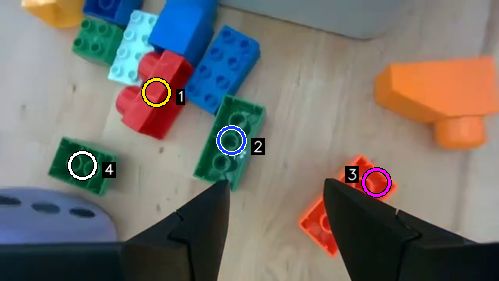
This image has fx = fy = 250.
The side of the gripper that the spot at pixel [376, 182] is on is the right.
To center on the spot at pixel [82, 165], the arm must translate left.
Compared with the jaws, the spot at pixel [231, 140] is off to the left.
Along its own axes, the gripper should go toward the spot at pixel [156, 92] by 7.7 centimeters left and 2.8 centimeters up.
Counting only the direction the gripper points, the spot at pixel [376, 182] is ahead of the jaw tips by 5.0 centimeters.
